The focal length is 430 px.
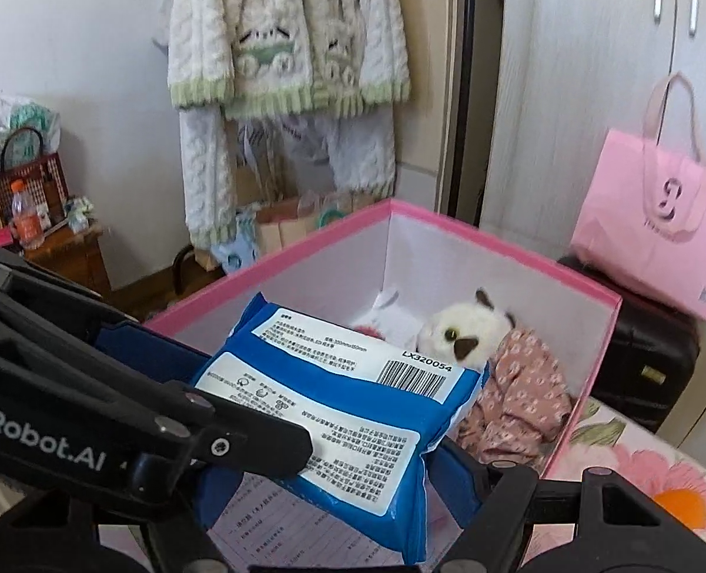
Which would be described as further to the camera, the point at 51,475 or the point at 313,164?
the point at 313,164

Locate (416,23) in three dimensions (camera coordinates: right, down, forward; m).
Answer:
(0.166, -0.677, 0.966)

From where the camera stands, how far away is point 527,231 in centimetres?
94.0

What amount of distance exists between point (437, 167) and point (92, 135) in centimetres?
103.5

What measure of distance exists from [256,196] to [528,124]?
93.8 cm

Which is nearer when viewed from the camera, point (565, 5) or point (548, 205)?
point (565, 5)

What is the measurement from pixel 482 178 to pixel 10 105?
4.331ft

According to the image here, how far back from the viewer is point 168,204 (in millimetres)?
1438

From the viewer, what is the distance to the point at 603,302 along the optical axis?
0.271m

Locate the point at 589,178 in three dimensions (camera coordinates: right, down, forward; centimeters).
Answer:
(48.8, -23.7, 79.6)

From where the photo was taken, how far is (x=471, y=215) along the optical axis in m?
1.149

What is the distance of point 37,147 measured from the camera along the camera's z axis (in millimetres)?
944

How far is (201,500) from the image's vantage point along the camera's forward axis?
0.322 ft

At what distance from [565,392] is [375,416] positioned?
15.0cm

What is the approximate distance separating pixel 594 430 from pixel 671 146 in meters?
0.674

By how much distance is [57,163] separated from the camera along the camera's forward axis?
1022 mm

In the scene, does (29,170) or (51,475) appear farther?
(29,170)

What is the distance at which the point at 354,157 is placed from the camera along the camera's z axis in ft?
3.793

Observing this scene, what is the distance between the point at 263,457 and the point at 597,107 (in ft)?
2.932

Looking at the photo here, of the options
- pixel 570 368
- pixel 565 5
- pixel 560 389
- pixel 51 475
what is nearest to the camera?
pixel 51 475

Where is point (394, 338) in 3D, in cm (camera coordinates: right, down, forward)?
(3.7, 4.5, 38.2)

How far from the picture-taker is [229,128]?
0.898 meters

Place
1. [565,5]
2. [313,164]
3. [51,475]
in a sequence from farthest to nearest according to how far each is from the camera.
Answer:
[313,164]
[565,5]
[51,475]
